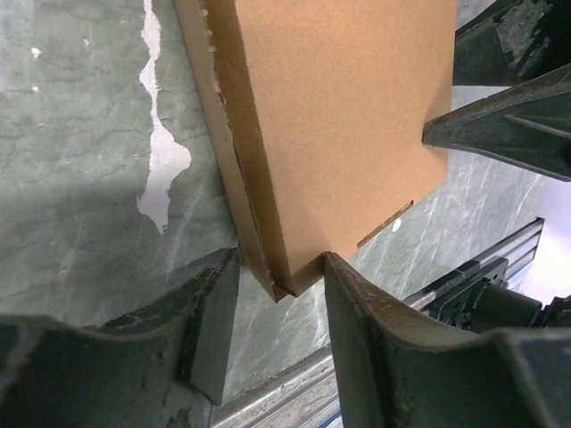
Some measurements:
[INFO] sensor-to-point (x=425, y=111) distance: 0.171 m
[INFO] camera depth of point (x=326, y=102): 0.124 m
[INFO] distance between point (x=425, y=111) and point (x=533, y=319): 0.297 m
